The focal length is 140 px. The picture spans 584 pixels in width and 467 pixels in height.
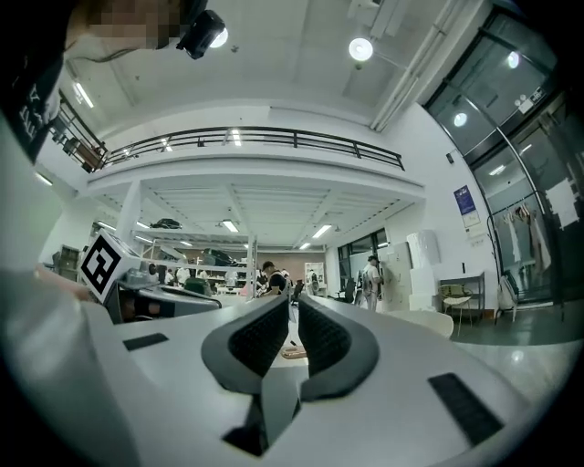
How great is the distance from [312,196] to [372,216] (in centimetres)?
213.3

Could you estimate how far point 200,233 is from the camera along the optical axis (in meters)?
1.481

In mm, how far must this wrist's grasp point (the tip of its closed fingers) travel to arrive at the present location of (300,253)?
6235

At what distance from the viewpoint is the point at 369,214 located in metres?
3.498

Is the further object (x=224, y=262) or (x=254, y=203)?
(x=254, y=203)

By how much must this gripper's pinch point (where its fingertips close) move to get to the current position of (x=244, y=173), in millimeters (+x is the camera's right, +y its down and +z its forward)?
(-625, -761, 1538)

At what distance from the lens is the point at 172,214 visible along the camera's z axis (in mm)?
2913

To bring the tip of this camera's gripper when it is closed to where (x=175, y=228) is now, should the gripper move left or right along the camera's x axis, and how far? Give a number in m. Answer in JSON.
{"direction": "left", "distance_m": 1.731}

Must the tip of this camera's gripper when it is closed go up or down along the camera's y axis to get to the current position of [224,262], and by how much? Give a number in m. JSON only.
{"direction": "down", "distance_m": 0.381}

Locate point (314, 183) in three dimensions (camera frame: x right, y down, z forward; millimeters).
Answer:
(297, -638, 1881)

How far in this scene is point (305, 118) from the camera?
2.685 meters

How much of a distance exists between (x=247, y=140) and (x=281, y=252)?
479.9 cm

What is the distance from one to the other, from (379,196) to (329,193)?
3.728ft

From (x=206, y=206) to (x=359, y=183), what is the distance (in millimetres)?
3126

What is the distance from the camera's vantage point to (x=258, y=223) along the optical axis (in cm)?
397.2

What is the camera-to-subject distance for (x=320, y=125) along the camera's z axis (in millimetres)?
2655

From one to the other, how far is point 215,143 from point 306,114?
2.203 meters

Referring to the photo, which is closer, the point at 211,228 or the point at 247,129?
the point at 247,129

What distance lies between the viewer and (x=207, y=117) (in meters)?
3.465

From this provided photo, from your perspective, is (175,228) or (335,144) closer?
(175,228)

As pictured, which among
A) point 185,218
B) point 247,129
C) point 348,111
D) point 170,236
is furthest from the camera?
point 185,218

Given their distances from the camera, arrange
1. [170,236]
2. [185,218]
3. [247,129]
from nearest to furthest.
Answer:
[170,236] < [247,129] < [185,218]

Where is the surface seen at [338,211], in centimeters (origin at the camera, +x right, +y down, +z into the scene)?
(110.0, -43.5, 327.5)

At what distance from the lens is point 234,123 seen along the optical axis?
157.81 inches

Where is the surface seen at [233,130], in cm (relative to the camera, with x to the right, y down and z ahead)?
(-111.7, -182.1, 212.1)

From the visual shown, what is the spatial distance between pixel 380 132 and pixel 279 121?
2.814 meters

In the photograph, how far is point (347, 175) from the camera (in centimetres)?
186.4
